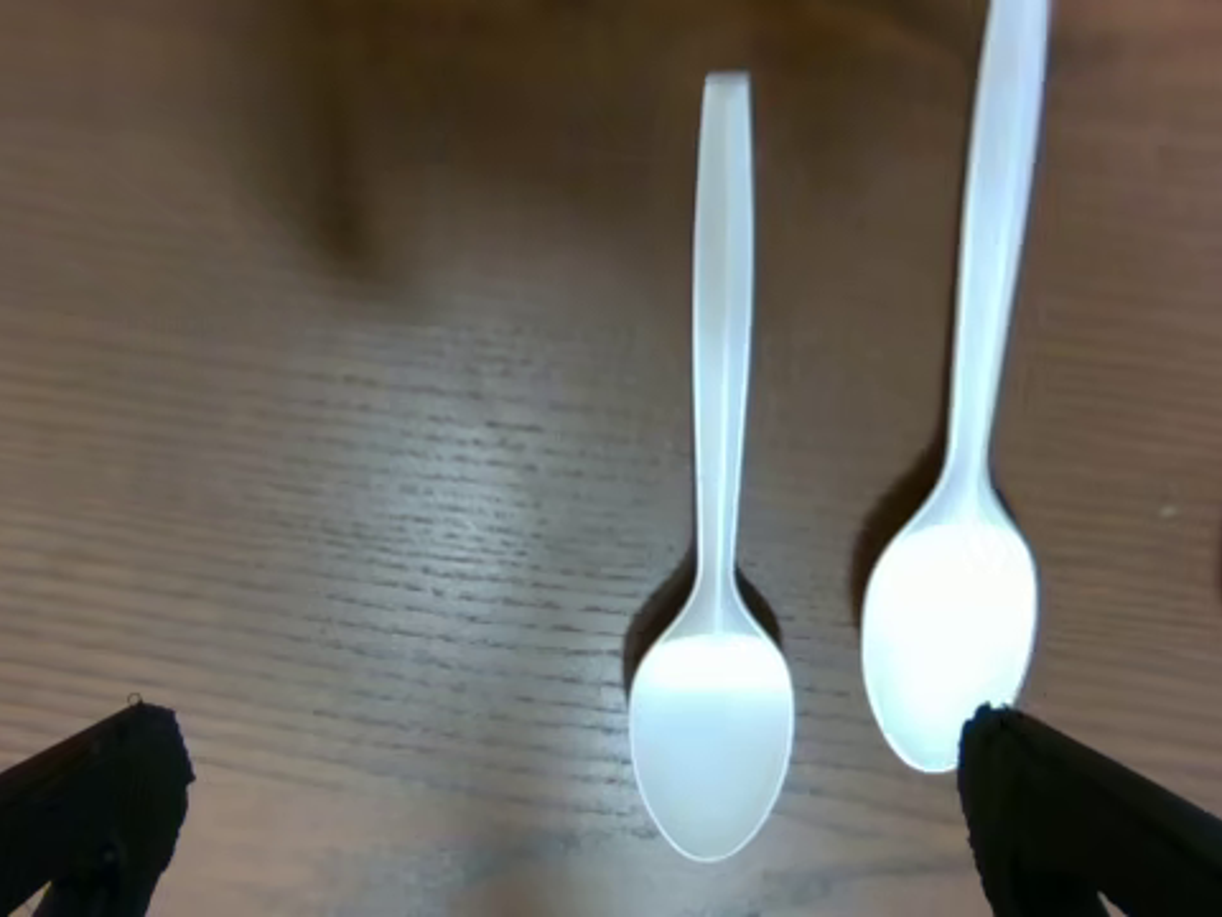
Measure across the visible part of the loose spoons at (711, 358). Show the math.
Actual span ~ 16.9 cm
Endpoints: (711, 75), (711, 862)
Apparent span = 862 - 75 = 787 px
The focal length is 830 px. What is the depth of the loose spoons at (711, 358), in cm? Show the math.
Depth = focal length * actual span / apparent span = 830 * 16.9 / 787 = 17.8 cm
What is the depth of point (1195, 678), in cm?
19.3
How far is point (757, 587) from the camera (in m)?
0.185
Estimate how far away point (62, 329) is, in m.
0.166
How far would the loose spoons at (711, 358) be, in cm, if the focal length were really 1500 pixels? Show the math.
Depth = focal length * actual span / apparent span = 1500 * 16.9 / 787 = 32.2 cm
